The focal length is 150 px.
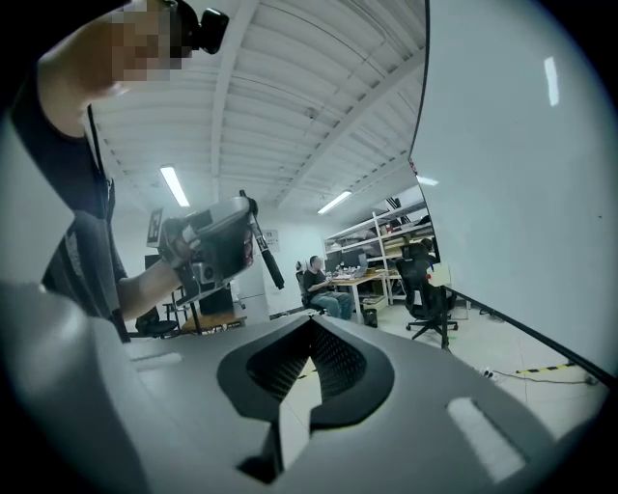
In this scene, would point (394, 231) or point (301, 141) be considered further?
point (394, 231)

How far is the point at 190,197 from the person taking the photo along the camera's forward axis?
99.60 inches

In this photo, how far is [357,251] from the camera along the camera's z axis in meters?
2.876

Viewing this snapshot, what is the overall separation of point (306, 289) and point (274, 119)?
2.514 meters

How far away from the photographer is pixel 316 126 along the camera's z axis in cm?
164.4

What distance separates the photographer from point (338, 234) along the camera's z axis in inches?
151.32

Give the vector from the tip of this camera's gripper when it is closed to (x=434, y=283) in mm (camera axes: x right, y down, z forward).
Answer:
(688, 152, 554)

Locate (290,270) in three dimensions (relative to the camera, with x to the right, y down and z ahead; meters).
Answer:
(-0.532, 0.601, 3.559)

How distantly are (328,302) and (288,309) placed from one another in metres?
1.685

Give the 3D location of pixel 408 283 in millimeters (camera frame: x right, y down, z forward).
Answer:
(1106, 419, 1458)

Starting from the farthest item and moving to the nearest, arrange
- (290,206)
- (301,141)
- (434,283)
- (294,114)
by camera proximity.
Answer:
(290,206), (301,141), (294,114), (434,283)

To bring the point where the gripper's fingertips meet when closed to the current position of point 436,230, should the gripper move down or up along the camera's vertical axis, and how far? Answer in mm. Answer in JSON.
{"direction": "up", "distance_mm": 153}

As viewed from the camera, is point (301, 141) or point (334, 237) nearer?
point (301, 141)

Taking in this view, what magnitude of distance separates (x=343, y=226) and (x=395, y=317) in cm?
353.3

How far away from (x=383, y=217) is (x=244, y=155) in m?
2.790

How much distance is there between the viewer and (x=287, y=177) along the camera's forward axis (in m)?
2.720

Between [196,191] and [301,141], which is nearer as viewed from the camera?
[301,141]

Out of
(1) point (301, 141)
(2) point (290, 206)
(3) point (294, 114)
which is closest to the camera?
(3) point (294, 114)

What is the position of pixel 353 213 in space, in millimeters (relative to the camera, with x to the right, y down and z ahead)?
(1242, -964, 4146)

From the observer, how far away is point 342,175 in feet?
9.519

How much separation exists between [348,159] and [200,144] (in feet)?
7.853

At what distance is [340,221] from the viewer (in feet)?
15.575

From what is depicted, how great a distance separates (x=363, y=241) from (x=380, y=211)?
175.2 centimetres

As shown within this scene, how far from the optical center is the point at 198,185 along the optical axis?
227.4 cm

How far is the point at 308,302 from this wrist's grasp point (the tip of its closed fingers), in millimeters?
2406

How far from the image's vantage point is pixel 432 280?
67.8 cm

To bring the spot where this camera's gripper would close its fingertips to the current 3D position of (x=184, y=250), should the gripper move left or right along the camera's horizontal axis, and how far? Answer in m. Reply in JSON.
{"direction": "left", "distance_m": 0.163}
